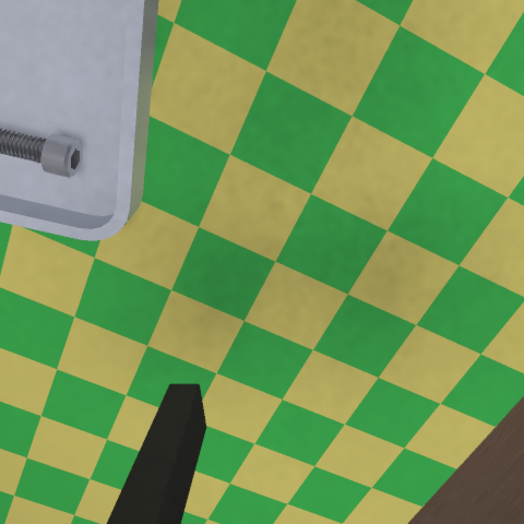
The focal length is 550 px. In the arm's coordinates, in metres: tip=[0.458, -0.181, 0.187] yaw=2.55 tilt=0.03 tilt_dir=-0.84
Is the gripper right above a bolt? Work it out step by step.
Bolt: pixel (7, 141)
Spot straight below the gripper: (367, 206)
Gap right in the picture ≈ -0.138 m
Gap up in the picture ≈ 0.031 m
Picture right, in the arm's axes = (cos(yaw), sin(yaw)) = (cos(2.55), sin(2.55)) = (-0.830, 0.558)
Picture up, in the arm's axes = (-sin(yaw), cos(yaw)) = (-0.558, -0.830)
Move = gap right × picture right + gap up × picture up = -0.138 × (-0.830, 0.558) + 0.031 × (-0.558, -0.830) = (0.097, -0.103) m
New position = tip + move = (0.458, -0.181) + (0.097, -0.103) = (0.555, -0.284) m
Distance to move = √(0.097² + (-0.103)²) = 0.141 m
Lined up (within 0.02 m)? 0.141 ≥ 0.02, so no
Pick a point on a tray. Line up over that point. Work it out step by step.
Tray: pixel (31, 94)
Spot straight below the gripper: (367, 206)
Gap right in the picture ≈ -0.130 m
Gap up in the picture ≈ 0.046 m
Picture right, in the arm's axes = (cos(yaw), sin(yaw)) = (cos(2.55), sin(2.55)) = (-0.830, 0.558)
Picture up, in the arm's axes = (-sin(yaw), cos(yaw)) = (-0.558, -0.830)
Move = gap right × picture right + gap up × picture up = -0.130 × (-0.830, 0.558) + 0.046 × (-0.558, -0.830) = (0.082, -0.111) m
New position = tip + move = (0.458, -0.181) + (0.082, -0.111) = (0.540, -0.292) m
Distance to move = √(0.082² + (-0.111)²) = 0.138 m
Lined up before the move (within 0.02 m)? 0.138 ≥ 0.02, so no
